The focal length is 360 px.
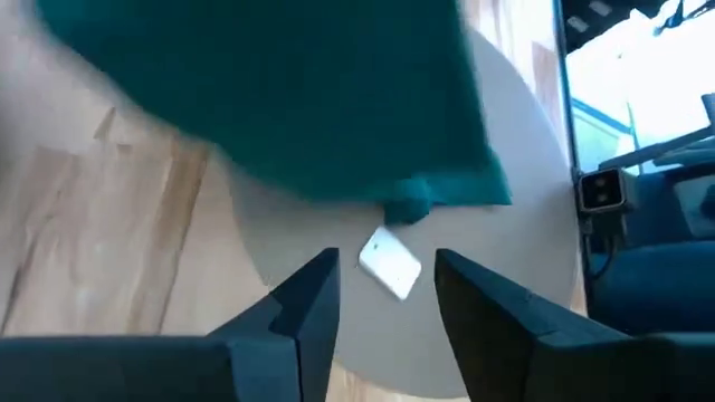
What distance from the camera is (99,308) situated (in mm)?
192

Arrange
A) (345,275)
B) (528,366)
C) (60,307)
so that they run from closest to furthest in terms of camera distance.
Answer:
(528,366) < (60,307) < (345,275)

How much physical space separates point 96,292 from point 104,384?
199mm

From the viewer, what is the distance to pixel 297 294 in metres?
0.072

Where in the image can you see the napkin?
(292, 102)

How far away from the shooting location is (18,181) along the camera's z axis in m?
0.190

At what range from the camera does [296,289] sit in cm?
7.5

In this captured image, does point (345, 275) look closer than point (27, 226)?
No

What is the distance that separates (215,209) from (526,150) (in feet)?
1.078

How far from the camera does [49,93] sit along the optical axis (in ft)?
0.678

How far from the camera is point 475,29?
41.3 centimetres

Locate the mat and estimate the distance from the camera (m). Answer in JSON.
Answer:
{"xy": [514, 239], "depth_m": 0.353}

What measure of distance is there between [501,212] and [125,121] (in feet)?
1.041

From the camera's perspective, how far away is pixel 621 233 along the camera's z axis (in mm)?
380

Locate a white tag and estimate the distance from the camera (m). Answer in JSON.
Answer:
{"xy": [390, 265], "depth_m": 0.282}

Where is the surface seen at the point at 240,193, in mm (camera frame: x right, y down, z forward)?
(-80, -7, 242)

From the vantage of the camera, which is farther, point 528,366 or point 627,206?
point 627,206

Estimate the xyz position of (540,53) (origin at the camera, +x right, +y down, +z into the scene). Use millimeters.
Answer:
(232, -196, 464)

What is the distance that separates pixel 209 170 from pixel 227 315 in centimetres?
9.4

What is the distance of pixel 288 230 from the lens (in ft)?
0.823
